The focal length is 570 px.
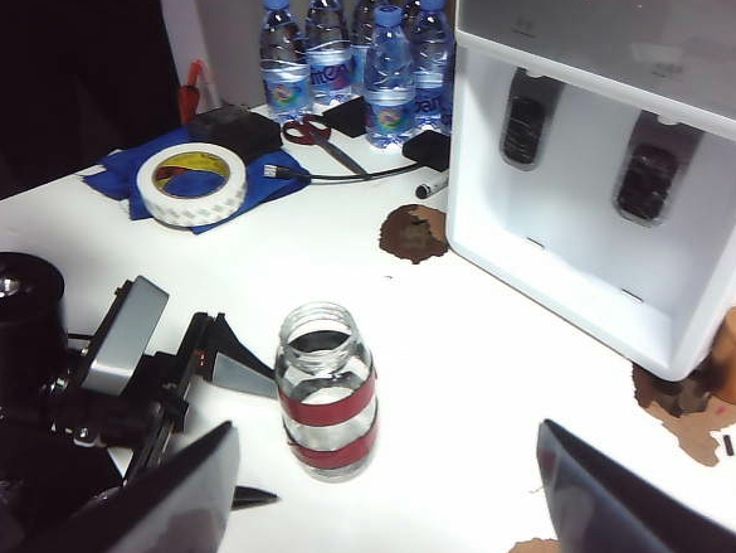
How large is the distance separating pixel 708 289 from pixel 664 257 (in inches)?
2.34

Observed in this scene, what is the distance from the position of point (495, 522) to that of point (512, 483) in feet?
0.109

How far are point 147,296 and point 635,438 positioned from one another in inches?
14.44

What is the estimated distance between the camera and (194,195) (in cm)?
64.7

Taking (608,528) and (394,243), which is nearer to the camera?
(608,528)

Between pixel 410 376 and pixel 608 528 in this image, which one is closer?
pixel 608 528

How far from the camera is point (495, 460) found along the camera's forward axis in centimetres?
42.4

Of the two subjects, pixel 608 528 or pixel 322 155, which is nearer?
pixel 608 528

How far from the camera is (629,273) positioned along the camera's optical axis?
50.2cm

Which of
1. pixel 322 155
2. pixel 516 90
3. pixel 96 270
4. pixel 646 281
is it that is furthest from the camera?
pixel 322 155

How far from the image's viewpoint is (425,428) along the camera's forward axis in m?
0.446

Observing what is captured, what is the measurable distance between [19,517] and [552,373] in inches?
16.56

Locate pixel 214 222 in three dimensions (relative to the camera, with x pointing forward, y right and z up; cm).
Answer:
(64.6, -17.2, 6.1)

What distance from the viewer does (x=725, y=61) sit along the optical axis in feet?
1.029

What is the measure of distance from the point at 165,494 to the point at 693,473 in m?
0.439

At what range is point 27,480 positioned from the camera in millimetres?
409

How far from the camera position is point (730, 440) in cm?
42.9

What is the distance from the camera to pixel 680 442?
431mm

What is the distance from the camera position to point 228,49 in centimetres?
208.4

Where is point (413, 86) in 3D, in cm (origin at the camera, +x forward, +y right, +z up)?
(75.5, 5.9, 24.9)

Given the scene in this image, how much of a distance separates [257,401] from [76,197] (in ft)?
1.326

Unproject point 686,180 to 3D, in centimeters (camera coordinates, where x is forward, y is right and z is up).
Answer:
(39.2, 21.8, 6.6)

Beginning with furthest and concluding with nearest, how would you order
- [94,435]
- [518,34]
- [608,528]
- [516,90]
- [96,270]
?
[96,270]
[516,90]
[518,34]
[94,435]
[608,528]
